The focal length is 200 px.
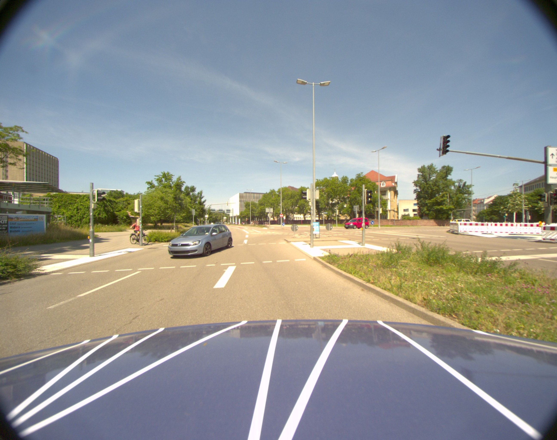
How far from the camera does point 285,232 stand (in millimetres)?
26483

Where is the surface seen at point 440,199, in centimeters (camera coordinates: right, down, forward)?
(5227, -736, 6338)

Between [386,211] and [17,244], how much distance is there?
7746cm

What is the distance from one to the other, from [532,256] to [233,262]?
1247 centimetres

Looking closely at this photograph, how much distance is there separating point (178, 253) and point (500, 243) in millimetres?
18844

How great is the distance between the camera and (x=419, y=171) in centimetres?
7352

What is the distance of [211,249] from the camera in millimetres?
9410

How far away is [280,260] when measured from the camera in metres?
8.36

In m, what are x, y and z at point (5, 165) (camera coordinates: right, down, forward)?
(-41.45, -8.61, 29.62)

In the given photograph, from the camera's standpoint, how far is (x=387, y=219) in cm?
7837

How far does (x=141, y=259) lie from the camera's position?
950 cm

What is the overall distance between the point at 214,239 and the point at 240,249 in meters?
2.39

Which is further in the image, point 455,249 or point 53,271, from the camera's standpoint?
point 455,249

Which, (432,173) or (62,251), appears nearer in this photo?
(62,251)

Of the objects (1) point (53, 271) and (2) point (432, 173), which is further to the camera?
(2) point (432, 173)

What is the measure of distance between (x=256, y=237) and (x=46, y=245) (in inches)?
574

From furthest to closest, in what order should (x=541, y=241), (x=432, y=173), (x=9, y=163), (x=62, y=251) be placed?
(x=432, y=173)
(x=9, y=163)
(x=541, y=241)
(x=62, y=251)

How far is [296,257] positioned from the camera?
29.4 feet

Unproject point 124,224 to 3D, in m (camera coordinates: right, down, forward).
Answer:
(-29.78, 0.49, 37.64)

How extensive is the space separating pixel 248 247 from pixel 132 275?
6.74 m

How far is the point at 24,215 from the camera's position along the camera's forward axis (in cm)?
1510

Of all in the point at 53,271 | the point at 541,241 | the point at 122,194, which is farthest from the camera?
the point at 122,194

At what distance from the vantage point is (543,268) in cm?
643
